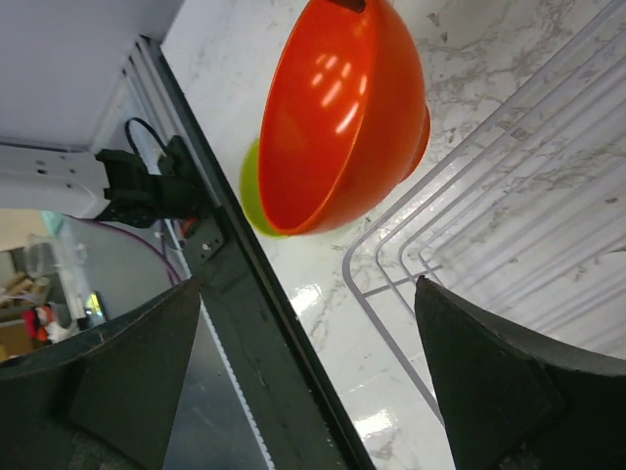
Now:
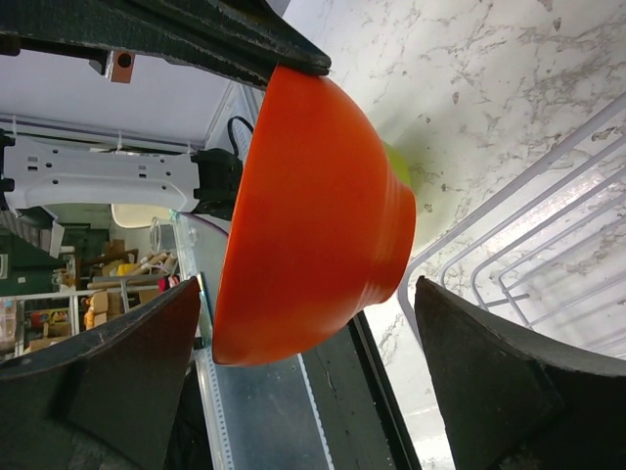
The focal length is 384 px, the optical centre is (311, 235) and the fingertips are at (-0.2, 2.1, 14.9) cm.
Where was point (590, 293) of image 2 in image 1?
[489, 257]
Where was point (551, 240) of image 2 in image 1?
[455, 218]
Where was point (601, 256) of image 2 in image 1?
[494, 225]
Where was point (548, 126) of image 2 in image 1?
[445, 122]
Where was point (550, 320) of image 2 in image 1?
[461, 284]
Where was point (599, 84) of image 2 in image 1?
[480, 87]
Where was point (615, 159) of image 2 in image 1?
[497, 146]
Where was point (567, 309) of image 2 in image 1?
[473, 273]
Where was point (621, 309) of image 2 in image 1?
[512, 267]
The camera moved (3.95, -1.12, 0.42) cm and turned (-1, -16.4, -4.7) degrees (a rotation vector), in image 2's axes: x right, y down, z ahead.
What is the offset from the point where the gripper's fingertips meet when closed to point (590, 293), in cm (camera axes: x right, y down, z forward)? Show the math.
Match in image 1: (489, 257)
Lens distortion: small
With the camera's turn undone = (489, 257) rotated by (1, 16.4, 4.7) degrees = (645, 277)
Parallax in x = 645 - 590 = 55 px
Pixels from centre = 645 - 311 = 334 px
Depth = (focal length * move right - pixels from centre * move ahead) / parallax = (384 * 3.95 - 334 * 0.42) / 55 = (1516.8 - 140.28) / 55 = 1376.52 / 55 = 25.0 cm
Right of the camera: about 18.4 cm
Down from the camera: about 3.8 cm
From the fingertips = (right, down, depth) - fingertips = (18.4, 3.8, 25.0) - (-0.2, 2.1, 14.9) = (18.6, 1.7, 10.1) cm
Between the fingers? no
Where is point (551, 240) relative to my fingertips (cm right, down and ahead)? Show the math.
Match in image 1: (455, 218)
Lens distortion: small
With the camera's turn undone = (455, 218) rotated by (1, 16.4, 4.7) degrees = (601, 227)
Parallax in x = 601 - 551 = 50 px
Pixels from centre = 601 - 311 = 290 px
Depth = (focal length * move right - pixels from centre * move ahead) / parallax = (384 * 3.95 - 290 * 0.42) / 50 = (1516.8 - 121.8) / 50 = 1395 / 50 = 27.9 cm
Right of the camera: about 17.6 cm
Down from the camera: about 0.3 cm
From the fingertips = (right, down, depth) - fingertips = (17.6, 0.3, 27.9) - (-0.2, 2.1, 14.9) = (17.8, -1.8, 13.0) cm
Between the fingers? no
